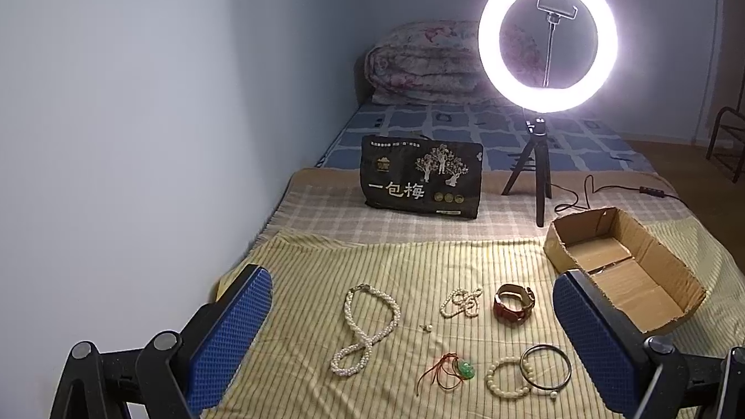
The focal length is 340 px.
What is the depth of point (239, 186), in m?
0.563
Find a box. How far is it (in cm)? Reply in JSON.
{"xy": [631, 267], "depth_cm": 48.7}
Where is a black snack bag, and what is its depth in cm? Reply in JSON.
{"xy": [406, 174], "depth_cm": 65.7}
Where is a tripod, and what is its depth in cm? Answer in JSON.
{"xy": [536, 144], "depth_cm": 62.0}
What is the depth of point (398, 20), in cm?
162.5
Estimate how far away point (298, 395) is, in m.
0.332
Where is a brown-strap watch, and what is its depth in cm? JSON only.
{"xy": [508, 314], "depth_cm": 42.9}
